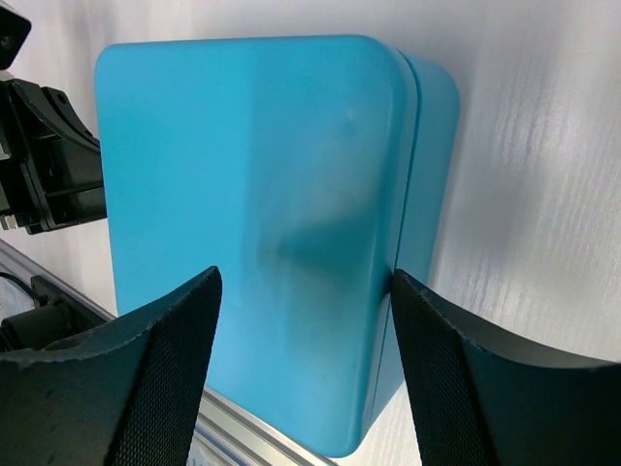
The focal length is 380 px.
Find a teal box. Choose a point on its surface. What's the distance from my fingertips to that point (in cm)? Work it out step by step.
Where the fingertips would meet: pixel (304, 278), depth ≈ 14.9 cm
Teal box: pixel (281, 162), depth ≈ 14.9 cm
Ahead = object depth − fingertip depth = 14.9 − 14.9 = 0.0 cm
Right of the fingertips ≈ -0.9 cm
Down from the fingertips ≈ -4.5 cm
Straight-line distance = √(ahead² + right² + down²) = √(0.0² + (-0.9)² + (-4.5)²) = 4.6 cm
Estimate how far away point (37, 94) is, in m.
0.256
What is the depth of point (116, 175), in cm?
20.0
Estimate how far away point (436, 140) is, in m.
0.153
